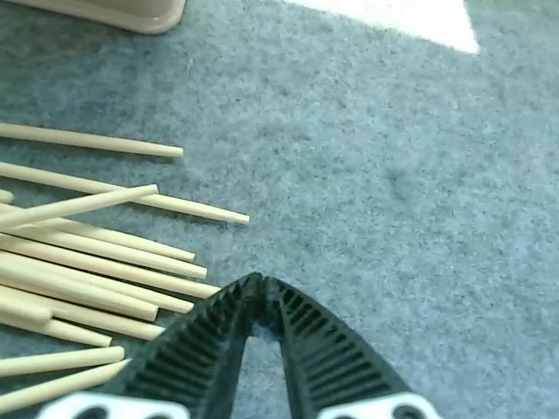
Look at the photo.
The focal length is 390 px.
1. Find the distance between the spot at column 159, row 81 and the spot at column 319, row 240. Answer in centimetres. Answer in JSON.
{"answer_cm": 11.1}
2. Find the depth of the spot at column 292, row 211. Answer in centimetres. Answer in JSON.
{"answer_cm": 18.4}
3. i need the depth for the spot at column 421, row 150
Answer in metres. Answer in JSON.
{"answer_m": 0.218}
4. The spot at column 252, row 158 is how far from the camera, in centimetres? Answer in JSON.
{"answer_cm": 19.1}
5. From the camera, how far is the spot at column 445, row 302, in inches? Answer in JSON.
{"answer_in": 7.3}
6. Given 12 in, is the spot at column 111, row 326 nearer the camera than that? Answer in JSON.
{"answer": true}
